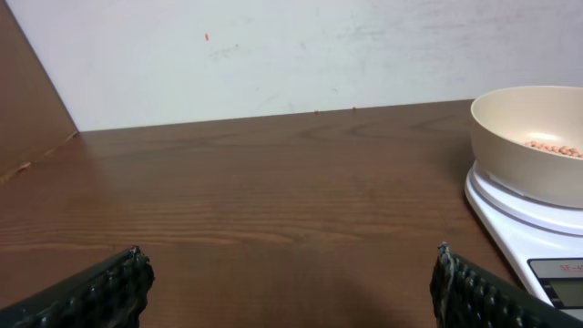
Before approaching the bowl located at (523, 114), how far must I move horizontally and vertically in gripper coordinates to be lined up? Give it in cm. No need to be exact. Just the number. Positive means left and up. [-28, -3]
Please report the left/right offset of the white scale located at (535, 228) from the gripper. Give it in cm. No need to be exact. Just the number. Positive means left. -22
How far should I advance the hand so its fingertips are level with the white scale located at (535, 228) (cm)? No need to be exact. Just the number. 15
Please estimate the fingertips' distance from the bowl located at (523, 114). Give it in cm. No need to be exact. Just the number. 39
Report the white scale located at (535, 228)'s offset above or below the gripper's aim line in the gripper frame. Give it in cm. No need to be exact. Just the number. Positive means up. -10
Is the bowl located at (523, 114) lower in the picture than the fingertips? no
